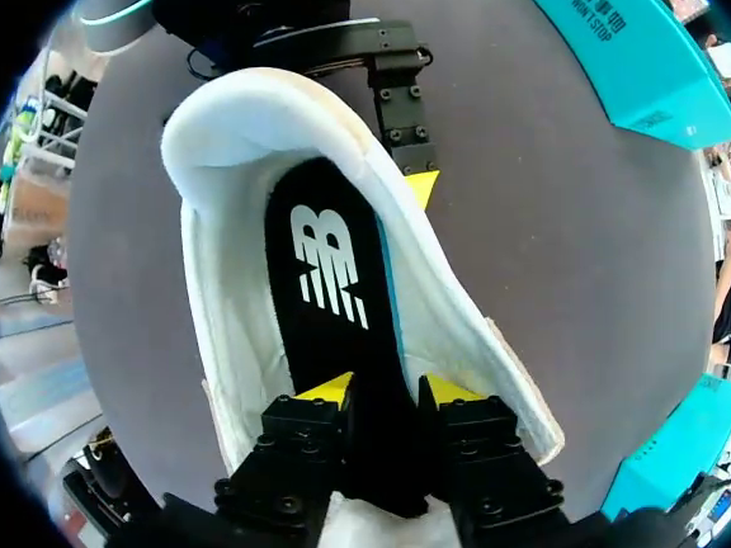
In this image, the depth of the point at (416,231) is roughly 7 cm.
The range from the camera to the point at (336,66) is 9 cm.
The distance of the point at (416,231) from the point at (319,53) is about 9 cm.
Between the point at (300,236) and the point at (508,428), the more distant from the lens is the point at (300,236).
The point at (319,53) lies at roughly 8 cm from the camera.
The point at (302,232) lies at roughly 12 cm from the camera.
